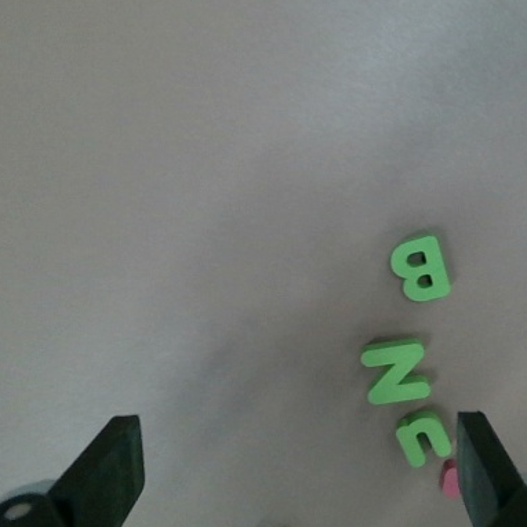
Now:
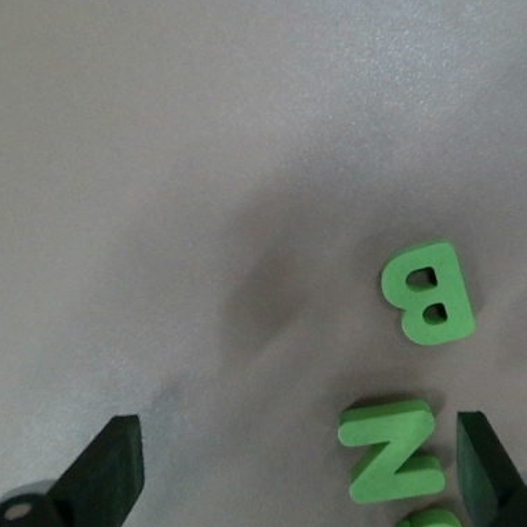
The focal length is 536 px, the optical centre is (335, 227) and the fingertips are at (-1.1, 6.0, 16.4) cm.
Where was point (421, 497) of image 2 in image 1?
[415, 401]
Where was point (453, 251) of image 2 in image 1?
[437, 242]
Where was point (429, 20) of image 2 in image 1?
[422, 91]
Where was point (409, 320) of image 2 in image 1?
[408, 285]
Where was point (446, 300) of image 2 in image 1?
[432, 272]
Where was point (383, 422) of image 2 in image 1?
[390, 350]
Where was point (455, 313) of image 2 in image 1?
[438, 281]
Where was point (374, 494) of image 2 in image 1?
[384, 398]
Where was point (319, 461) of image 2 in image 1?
[347, 377]
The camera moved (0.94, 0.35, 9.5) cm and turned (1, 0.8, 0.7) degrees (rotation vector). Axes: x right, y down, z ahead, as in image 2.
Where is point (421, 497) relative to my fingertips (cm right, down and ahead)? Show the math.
In image 1: (415, 401)
Lens distortion: small
Corrected for the turn = (415, 401) rotated by (-1, -0.8, -0.7) degrees = (410, 410)
Parallax in y = 410 - 497 = -87 px
Pixels from centre = 410 - 227 = 183 px
Depth = (focal length * move down - pixels from centre * move ahead) / parallax = (536 * 0.35 - 183 * 9.5) / (-87) = (187.6 - 1738.5) / (-87) = -1550.9 / (-87) = 17.8 cm
Right of the camera = (x - centre x) * depth / focal length = (421 - 335) * 17.8 / 536 = 2.9 cm
Down from the camera = (y - centre y) * depth / focal length = (497 - 227) * 17.8 / 536 = 9.0 cm
Offset = (right, down, depth) - fingertips = (2.9, 9.0, 17.8) - (-1.1, 6.0, 16.4) = (4.0, 3.0, 1.4) cm
Would closing now pinch that exact spot? no
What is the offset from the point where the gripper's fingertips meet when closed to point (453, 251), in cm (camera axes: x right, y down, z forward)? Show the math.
In image 1: (437, 242)
Lens distortion: small
Corrected for the turn = (437, 242) rotated by (-1, -0.8, -0.7) degrees = (430, 250)
Parallax in x = 430 - 453 = -23 px
Pixels from centre = 430 - 335 = 95 px
Depth = (focal length * move right - pixels from centre * move ahead) / parallax = (536 * 0.94 - 95 * 9.5) / (-23) = (503.84 - 902.5) / (-23) = -398.66 / (-23) = 17.3 cm
Right of the camera = (x - centre x) * depth / focal length = (453 - 335) * 17.3 / 536 = 3.8 cm
Down from the camera = (y - centre y) * depth / focal length = (251 - 227) * 17.3 / 536 = 0.8 cm
Offset = (right, down, depth) - fingertips = (3.8, 0.8, 17.3) - (-1.1, 6.0, 16.4) = (4.9, -5.2, 0.9) cm
Would closing now pinch that exact spot? no
